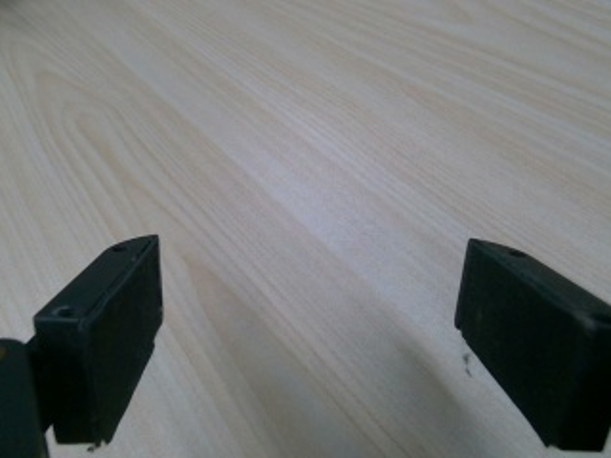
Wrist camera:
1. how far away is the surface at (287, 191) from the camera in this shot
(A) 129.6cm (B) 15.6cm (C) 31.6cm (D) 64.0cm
(B) 15.6cm
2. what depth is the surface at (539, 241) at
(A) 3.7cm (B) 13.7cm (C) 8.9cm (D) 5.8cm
(B) 13.7cm
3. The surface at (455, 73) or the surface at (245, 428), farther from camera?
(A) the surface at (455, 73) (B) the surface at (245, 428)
(A) the surface at (455, 73)
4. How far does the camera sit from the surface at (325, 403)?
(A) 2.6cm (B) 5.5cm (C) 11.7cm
(C) 11.7cm
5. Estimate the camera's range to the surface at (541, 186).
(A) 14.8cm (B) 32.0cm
(A) 14.8cm
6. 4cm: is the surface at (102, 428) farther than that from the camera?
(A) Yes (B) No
(A) Yes
